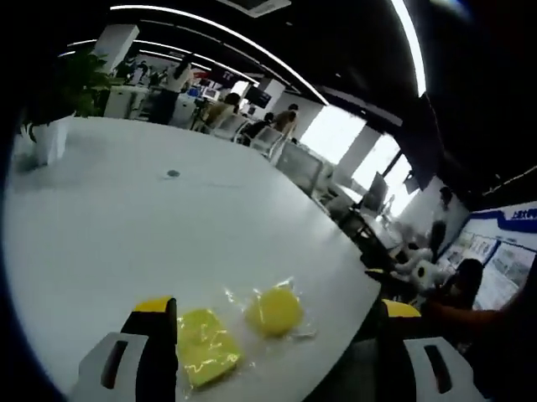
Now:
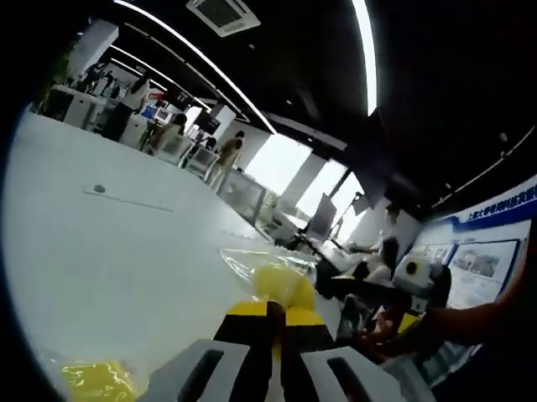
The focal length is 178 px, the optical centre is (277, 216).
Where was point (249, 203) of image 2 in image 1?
[306, 174]
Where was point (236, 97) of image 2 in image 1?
[283, 71]
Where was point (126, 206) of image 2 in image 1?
[201, 188]
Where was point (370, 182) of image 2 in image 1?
[420, 167]
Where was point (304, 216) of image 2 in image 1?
[359, 188]
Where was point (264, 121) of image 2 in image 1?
[316, 93]
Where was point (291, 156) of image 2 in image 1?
[345, 127]
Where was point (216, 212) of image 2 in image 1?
[279, 187]
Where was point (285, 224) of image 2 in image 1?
[341, 195]
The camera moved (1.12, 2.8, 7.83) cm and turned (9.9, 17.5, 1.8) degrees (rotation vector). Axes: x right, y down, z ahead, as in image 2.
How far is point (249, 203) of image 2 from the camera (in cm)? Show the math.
In image 1: (306, 174)
Lens distortion: small
With the camera's turn undone = (306, 174) rotated by (-9.9, -17.5, -1.8) degrees = (250, 206)
Shift in y = 206 - 203 = 3 px, too small to triangulate
Depth: about 150.8 cm
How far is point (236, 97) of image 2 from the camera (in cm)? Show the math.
In image 1: (283, 71)
Lens distortion: too large to triangulate
Depth: about 416.5 cm
